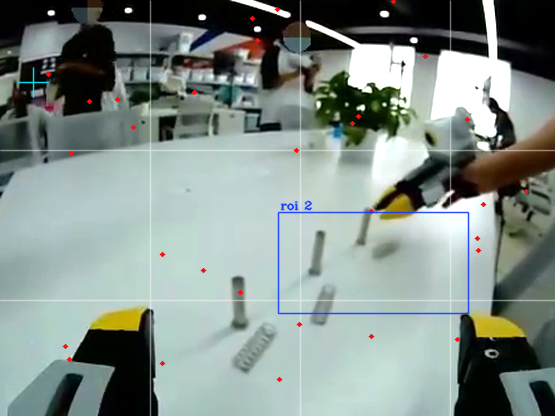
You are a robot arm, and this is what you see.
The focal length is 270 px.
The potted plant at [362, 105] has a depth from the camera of 0.87 m.
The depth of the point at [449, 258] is 0.35 m.
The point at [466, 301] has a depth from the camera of 0.26 m.
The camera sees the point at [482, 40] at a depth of 2.72 m.
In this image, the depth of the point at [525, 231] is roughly 2.12 m.
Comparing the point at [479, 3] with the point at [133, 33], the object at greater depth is the point at [133, 33].
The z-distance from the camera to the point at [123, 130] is 1.01 m.
